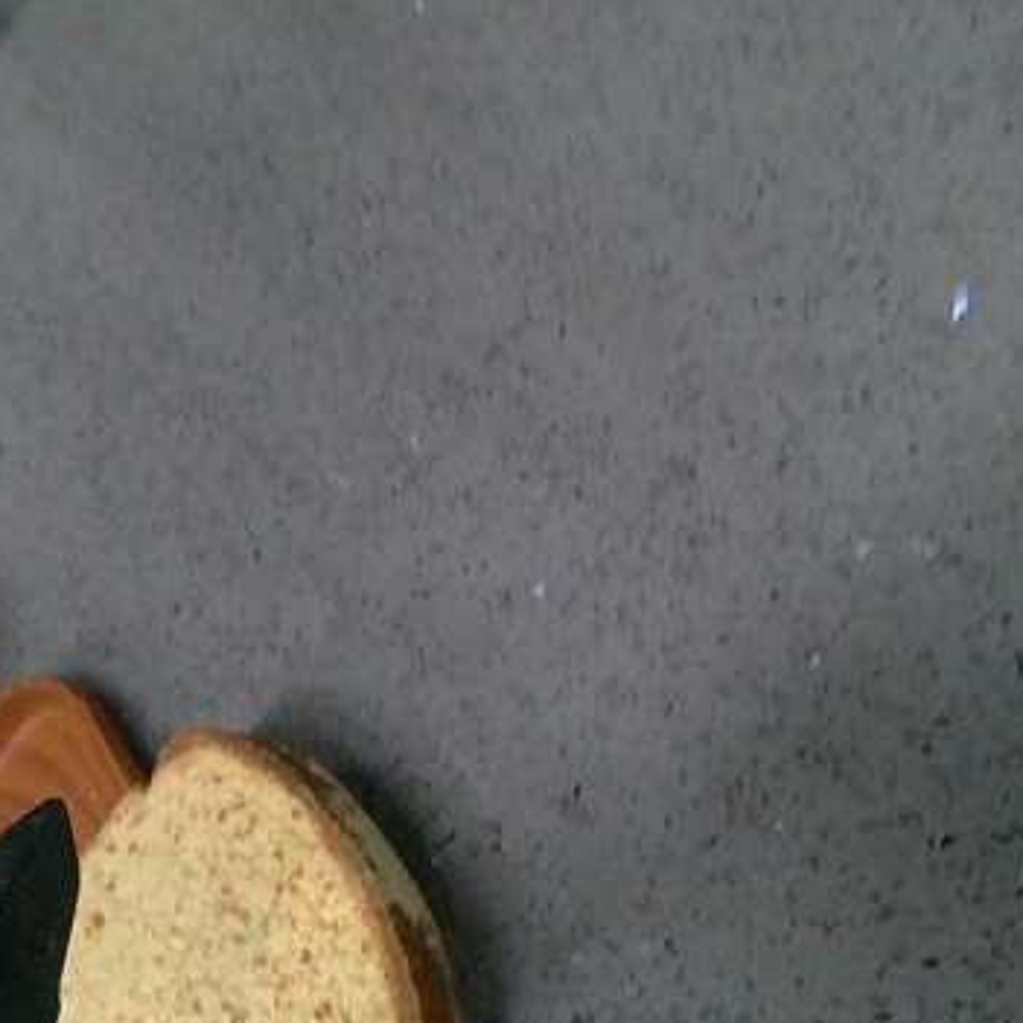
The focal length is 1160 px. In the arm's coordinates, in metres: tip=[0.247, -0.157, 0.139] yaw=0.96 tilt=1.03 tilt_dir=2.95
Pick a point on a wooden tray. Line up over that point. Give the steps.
Wooden tray: pixel (39, 744)
Where the gripper would land: (917, 940)
Offset right in the image ~ -0.244 m
Offset up in the image ~ 0.062 m
Image right, in the arm's axes = (cos(yaw), sin(yaw)) = (cos(0.96), sin(0.96)) = (0.574, 0.819)
Image up, in the arm's axes = (-sin(yaw), cos(yaw)) = (-0.819, 0.574)
Move = offset right * image right + offset up * image up = -0.244 * (0.574, 0.819) + 0.062 * (-0.819, 0.574) = (-0.191, -0.164) m
New position = tip + move = (0.247, -0.157) + (-0.191, -0.164) = (0.056, -0.321) m
Length of the move = sqrt((-0.191)**2 + (-0.164)**2) = 0.252 m
Lined up before moving (within 0.02 m)? 0.252 >= 0.02, so no
